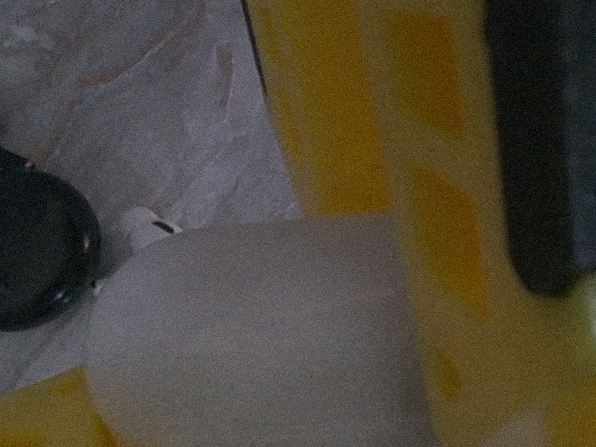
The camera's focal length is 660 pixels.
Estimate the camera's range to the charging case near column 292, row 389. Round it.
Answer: 6 cm
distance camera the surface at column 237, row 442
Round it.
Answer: 6 cm
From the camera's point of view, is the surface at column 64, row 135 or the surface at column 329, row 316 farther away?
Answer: The surface at column 64, row 135
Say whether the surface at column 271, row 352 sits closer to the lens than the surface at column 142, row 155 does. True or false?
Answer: True
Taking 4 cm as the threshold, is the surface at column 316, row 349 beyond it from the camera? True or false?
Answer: True
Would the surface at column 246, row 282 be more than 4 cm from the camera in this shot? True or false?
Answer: True
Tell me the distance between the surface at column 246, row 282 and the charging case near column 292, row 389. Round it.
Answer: 1 cm
